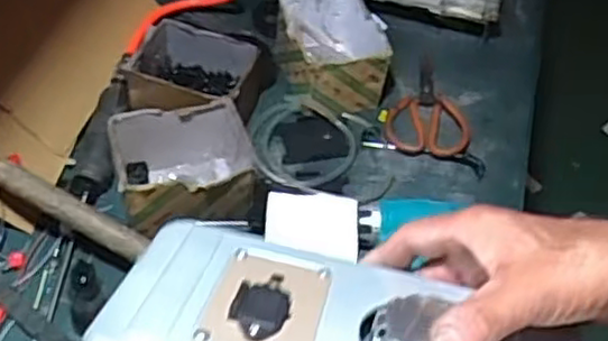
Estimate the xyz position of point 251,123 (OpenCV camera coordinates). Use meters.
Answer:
(-0.066, -0.059, 0.955)

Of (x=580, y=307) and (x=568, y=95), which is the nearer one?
(x=580, y=307)

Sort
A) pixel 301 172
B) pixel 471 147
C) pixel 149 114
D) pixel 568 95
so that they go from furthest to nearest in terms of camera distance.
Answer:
pixel 568 95, pixel 471 147, pixel 301 172, pixel 149 114

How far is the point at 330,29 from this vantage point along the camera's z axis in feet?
3.36

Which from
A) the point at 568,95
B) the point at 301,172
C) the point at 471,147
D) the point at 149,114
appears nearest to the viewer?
the point at 149,114

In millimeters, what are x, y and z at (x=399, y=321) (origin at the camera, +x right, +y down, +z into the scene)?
(50, 79, 398)

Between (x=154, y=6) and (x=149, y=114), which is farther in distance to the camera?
(x=154, y=6)

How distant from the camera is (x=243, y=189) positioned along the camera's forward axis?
806mm

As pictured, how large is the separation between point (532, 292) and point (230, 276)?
0.525 feet

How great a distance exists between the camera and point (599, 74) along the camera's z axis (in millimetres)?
2111

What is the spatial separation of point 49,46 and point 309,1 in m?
0.36

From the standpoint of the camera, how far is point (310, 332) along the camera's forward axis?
39.6 centimetres

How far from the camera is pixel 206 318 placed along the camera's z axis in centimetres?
39.0

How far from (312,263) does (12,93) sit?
705 millimetres

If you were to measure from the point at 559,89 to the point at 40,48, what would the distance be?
1.46m

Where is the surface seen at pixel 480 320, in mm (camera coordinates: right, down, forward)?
(87, 74, 377)

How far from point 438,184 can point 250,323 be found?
57.7cm

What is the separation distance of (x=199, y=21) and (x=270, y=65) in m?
0.12

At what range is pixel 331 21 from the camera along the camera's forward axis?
1.02 metres

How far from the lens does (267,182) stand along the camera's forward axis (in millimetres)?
884

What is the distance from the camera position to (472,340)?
1.229 ft

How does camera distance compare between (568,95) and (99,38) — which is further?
(568,95)

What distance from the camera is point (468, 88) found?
1.04 meters
